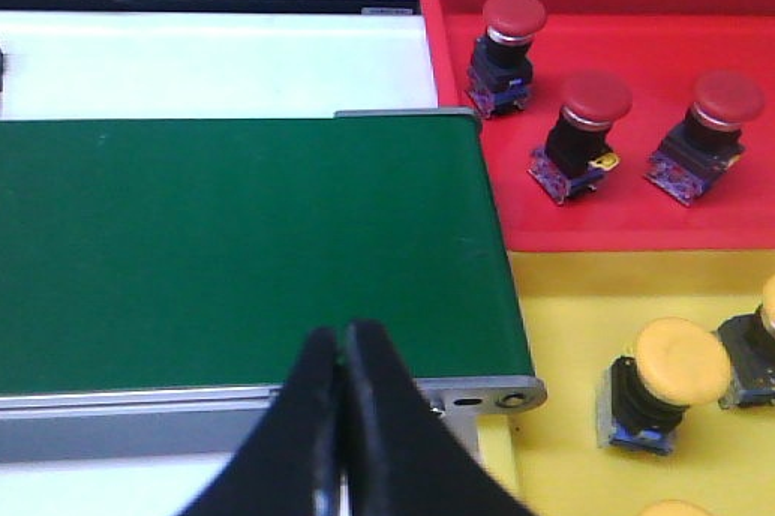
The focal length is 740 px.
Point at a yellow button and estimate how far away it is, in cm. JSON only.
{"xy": [682, 362], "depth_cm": 29.8}
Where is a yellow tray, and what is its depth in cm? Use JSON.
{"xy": [750, 467], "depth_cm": 34.8}
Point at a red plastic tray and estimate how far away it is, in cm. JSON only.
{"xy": [655, 24], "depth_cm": 55.4}
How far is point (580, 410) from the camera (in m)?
0.363
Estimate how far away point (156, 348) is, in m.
0.306
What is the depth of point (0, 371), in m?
0.297
